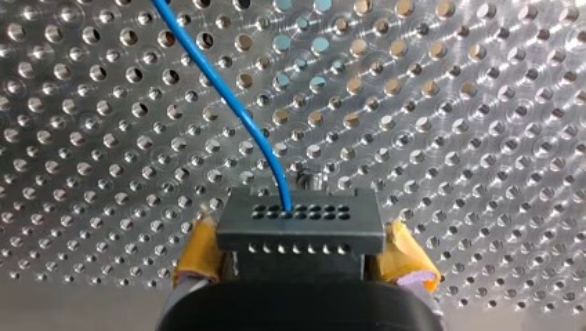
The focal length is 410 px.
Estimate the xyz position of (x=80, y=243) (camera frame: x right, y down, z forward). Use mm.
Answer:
(-146, 45, 285)

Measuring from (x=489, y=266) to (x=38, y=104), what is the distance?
29.8 centimetres

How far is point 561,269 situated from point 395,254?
0.218 meters

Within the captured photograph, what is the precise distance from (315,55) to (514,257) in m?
0.184

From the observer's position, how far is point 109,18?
0.215 m

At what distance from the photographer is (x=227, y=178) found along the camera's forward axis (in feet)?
0.840

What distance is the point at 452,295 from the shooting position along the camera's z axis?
29.0cm

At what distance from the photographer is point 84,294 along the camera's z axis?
30.7cm

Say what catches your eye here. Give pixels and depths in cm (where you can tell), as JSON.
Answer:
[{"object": "blue cable", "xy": [228, 97]}, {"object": "dark grey connector", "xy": [300, 221], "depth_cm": 10.8}]

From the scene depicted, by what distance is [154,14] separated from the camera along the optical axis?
0.213m

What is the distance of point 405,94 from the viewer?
8.89 inches

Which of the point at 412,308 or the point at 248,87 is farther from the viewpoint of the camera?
the point at 248,87

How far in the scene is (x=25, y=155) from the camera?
0.254 meters

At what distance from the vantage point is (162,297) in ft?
1.000

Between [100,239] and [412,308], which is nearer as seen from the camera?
[412,308]

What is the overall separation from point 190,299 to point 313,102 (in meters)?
0.165

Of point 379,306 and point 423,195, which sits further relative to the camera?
point 423,195

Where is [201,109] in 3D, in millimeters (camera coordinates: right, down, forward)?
(-53, -38, 236)
